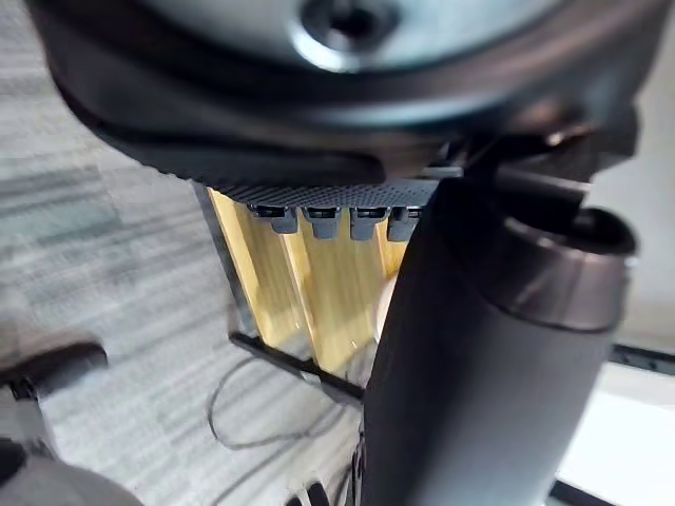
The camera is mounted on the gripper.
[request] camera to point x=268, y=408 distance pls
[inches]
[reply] 35.2 inches.
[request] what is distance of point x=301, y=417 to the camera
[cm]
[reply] 100.8 centimeters.
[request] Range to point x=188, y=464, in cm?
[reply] 73.7 centimeters.
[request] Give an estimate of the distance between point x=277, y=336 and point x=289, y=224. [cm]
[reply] 54.7 centimeters.
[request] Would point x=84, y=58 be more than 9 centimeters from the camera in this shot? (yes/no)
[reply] No.
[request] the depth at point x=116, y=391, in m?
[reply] 0.609 meters.
